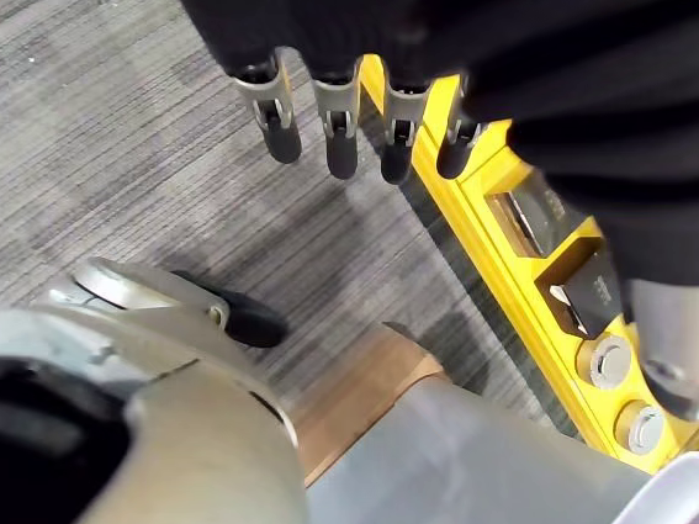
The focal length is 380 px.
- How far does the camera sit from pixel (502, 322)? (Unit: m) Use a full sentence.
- Measured from the camera, pixel (502, 322) is 0.725m away.
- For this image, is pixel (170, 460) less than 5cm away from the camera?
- no
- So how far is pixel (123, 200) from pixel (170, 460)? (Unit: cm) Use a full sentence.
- Taking depth into account, pixel (123, 200) and pixel (170, 460) are 50.4cm apart.
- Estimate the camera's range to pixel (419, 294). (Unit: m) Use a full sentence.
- Along the camera's viewing axis, pixel (419, 294) is 0.672m out.
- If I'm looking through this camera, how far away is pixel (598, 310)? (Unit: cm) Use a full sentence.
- From where the picture was taken, pixel (598, 310) is about 48.1cm away.
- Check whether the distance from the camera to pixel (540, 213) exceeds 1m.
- no
